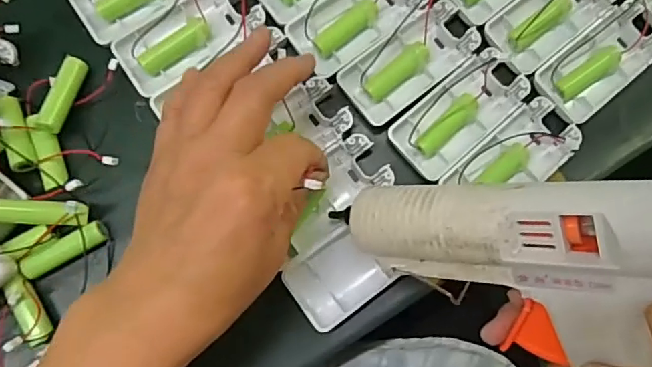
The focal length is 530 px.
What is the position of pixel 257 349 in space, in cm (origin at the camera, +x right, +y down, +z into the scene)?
(-4.2, 10.4, 34.2)

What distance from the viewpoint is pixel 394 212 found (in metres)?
0.276

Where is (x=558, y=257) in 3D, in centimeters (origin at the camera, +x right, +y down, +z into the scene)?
(10.3, 3.3, 22.9)

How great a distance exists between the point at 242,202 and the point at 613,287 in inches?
6.62

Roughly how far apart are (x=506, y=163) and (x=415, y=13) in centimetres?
11.5

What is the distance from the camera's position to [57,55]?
0.353m

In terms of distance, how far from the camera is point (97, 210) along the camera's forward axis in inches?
13.68

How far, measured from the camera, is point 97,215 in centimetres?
34.7

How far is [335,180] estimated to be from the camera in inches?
13.64

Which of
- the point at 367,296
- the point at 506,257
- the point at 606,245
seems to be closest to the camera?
the point at 606,245

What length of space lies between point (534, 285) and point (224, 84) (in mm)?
180

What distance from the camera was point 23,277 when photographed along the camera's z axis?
1.103 feet

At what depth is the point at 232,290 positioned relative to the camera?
257 millimetres

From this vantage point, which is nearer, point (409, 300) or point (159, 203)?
point (159, 203)

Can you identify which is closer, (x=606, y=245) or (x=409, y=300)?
(x=606, y=245)

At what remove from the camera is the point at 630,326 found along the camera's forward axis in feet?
0.748

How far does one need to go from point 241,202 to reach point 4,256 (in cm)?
17.4

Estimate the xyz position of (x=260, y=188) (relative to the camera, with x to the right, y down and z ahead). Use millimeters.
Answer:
(-30, 2, 248)

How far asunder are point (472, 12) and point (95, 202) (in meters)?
0.275

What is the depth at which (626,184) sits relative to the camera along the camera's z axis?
0.203 metres

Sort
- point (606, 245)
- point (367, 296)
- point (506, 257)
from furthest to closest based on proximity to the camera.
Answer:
point (367, 296)
point (506, 257)
point (606, 245)

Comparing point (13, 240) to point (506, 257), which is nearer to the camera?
point (506, 257)

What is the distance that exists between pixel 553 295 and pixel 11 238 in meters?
0.313
